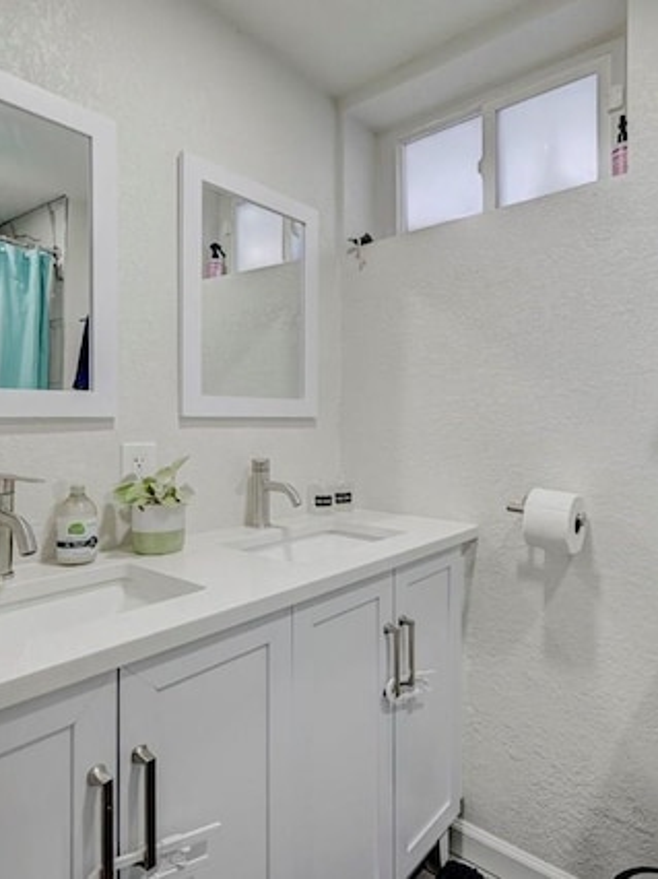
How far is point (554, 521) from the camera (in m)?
1.351
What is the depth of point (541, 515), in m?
1.428
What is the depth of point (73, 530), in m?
1.132
